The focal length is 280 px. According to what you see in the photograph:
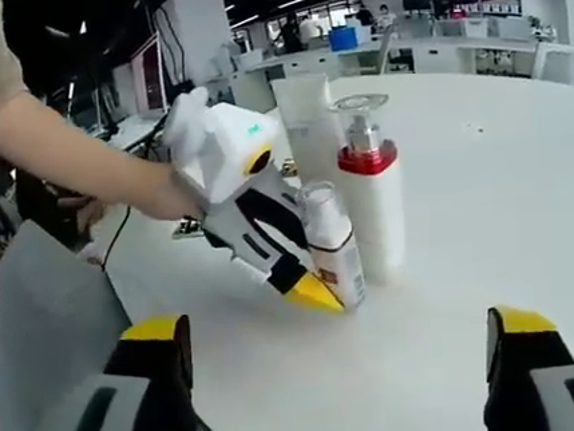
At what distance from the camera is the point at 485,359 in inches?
6.11

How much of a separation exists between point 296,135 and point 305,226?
3.37 inches

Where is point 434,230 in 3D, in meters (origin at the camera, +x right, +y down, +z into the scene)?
(0.162, 0.020, 0.283)

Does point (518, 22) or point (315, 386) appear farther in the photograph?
point (518, 22)

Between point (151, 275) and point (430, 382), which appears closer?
point (430, 382)

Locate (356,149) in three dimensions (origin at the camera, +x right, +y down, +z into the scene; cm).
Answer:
(4.9, -4.7, 19.2)

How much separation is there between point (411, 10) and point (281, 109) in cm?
522.9

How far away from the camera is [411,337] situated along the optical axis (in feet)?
0.652

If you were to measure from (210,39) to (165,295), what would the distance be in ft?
15.343

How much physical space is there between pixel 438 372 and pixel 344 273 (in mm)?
109

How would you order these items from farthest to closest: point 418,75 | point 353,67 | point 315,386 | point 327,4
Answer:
point 327,4 > point 353,67 > point 418,75 > point 315,386

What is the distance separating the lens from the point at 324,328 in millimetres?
236

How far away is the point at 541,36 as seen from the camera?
86.77 inches

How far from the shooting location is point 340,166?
20.4cm

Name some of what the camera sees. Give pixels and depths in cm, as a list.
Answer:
- table (555,232): 20.3 cm
- tall red-collared bottle (371,198): 19.8 cm

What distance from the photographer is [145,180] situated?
0.229m

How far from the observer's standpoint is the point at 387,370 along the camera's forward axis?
18.5cm

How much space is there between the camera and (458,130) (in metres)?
0.455
